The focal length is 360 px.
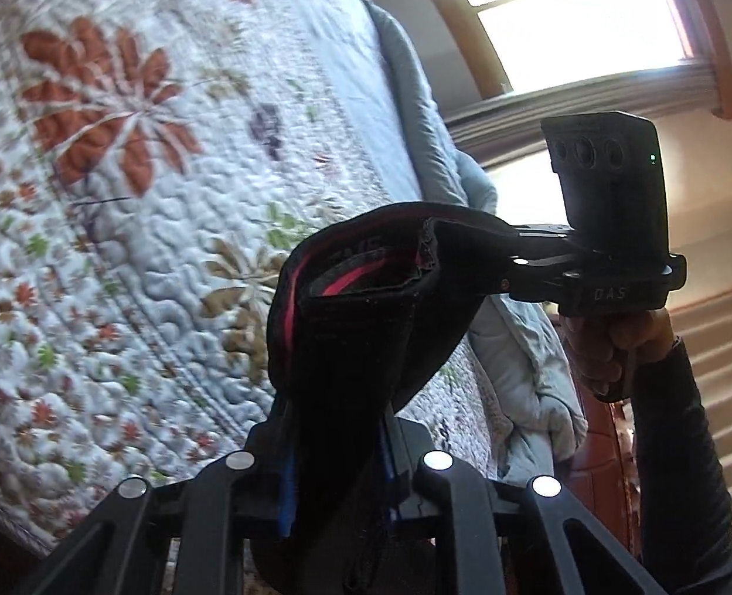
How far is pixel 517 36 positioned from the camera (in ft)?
5.29

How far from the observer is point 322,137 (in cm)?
53.5

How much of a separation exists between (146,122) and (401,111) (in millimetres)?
1142

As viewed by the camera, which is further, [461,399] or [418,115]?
[418,115]

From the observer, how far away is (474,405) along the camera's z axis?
92.0cm

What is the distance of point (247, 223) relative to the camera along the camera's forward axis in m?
0.32

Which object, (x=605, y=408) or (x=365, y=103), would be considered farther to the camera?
(x=605, y=408)

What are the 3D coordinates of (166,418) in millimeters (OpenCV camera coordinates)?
(-128, 79, 198)

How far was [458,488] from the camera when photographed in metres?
0.07

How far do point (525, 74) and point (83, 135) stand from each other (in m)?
2.35

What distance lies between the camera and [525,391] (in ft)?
3.38

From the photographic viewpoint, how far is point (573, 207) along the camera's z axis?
0.22m

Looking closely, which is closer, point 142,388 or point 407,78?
point 142,388

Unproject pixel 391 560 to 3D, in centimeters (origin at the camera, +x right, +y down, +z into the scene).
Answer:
(3.9, 32.7, 36.2)

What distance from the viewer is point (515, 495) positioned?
0.07 m

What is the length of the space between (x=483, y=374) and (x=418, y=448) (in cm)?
102.3

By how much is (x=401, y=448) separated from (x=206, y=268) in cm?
22.3

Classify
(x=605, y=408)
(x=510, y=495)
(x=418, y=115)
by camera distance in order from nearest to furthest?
1. (x=510, y=495)
2. (x=418, y=115)
3. (x=605, y=408)

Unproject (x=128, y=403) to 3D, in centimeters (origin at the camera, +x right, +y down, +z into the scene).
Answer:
(-14.1, 6.4, 17.5)

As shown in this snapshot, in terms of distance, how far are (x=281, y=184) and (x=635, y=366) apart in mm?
396

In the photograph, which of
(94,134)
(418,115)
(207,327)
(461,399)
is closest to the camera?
(94,134)

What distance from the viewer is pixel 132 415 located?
0.17 meters

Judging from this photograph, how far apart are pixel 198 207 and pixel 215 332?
0.10 m
